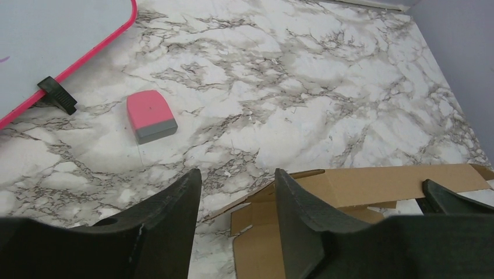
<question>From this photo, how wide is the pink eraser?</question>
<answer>It measures about 4.2 cm.</answer>
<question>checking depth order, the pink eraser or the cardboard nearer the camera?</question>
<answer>Pretty sure it's the cardboard.</answer>
